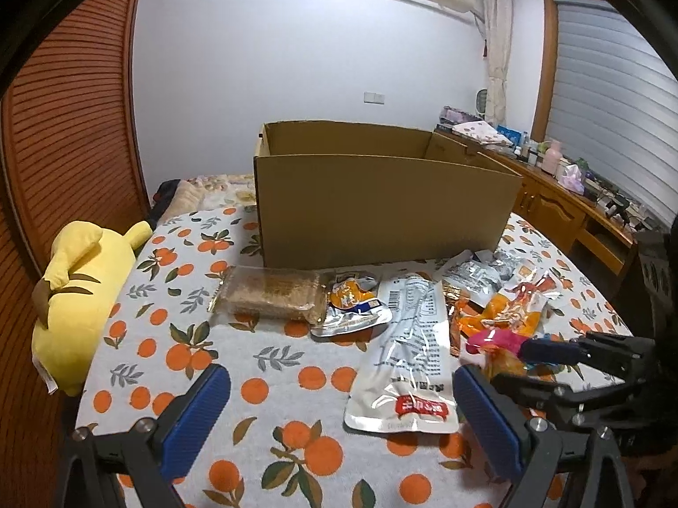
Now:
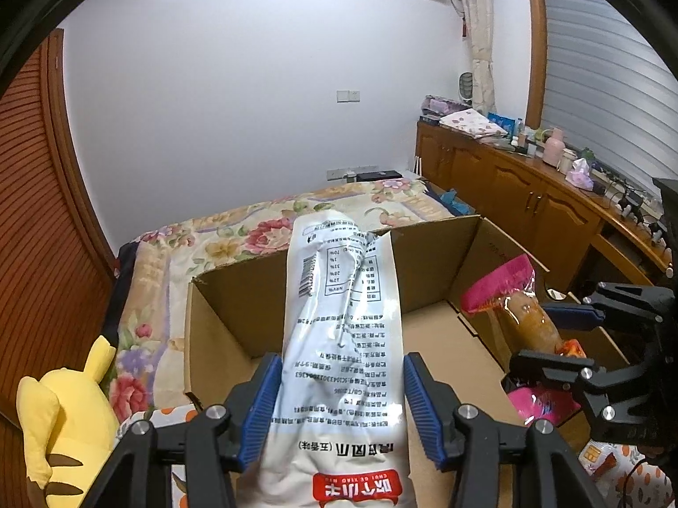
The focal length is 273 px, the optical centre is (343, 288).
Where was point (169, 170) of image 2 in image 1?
[207, 139]
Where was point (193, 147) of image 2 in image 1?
[233, 122]
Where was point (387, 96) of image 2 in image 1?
[409, 103]
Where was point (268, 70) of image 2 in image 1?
[308, 66]
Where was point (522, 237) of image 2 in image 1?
hidden
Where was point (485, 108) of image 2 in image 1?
[495, 121]
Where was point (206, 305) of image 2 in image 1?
[266, 138]
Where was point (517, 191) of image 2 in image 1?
hidden
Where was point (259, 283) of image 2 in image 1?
[297, 135]
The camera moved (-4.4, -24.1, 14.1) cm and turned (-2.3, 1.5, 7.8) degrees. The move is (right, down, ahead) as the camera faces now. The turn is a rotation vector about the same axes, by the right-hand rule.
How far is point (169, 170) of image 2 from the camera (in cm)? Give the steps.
Match in image 1: (207, 139)
Lens distortion: too large to triangulate
Depth: about 139.7 cm
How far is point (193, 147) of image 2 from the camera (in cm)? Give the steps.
Match in image 1: (233, 122)
Lens distortion: too large to triangulate
Depth: about 138.3 cm
